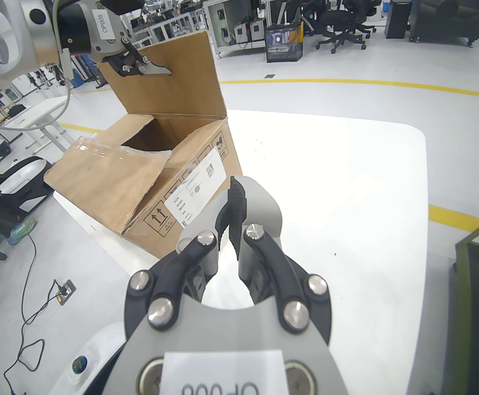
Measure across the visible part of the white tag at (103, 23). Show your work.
True size ≈ 3.9 cm
Opposite edges: (99, 9), (108, 40)
Size in pixels = sqrt((108 - 99)^2 + (40 - 9)^2) = 32 px
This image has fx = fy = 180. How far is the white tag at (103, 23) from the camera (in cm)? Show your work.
Depth = focal length * true size / size in pixels = 180 * 3.9 / 32 = 21.9 cm
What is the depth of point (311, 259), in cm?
28.4
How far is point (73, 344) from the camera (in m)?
0.848
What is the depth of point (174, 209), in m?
0.262
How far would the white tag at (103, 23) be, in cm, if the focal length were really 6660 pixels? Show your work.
Depth = focal length * true size / size in pixels = 6660 * 3.9 / 32 = 811.7 cm
